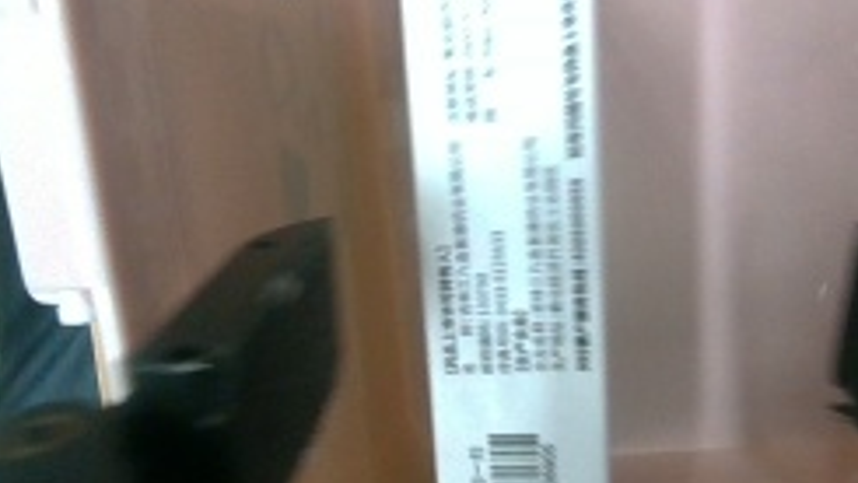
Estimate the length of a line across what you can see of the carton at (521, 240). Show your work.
Actual size ≈ 2.7 cm
Endpoints: (422, 243), (597, 238)
Size in the image = √((597 − 422)² + (243 − 238)²) = 175 px
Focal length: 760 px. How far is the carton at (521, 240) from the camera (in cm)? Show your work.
Depth = focal length × actual size ÷ size in the image = 760 × 2.7 ÷ 175 = 11.7 cm
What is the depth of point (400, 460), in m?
0.205
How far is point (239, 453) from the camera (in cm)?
6.9
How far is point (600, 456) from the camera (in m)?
0.122
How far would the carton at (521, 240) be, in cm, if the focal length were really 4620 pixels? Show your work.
Depth = focal length × actual size ÷ size in the image = 4620 × 2.7 ÷ 175 = 71.3 cm
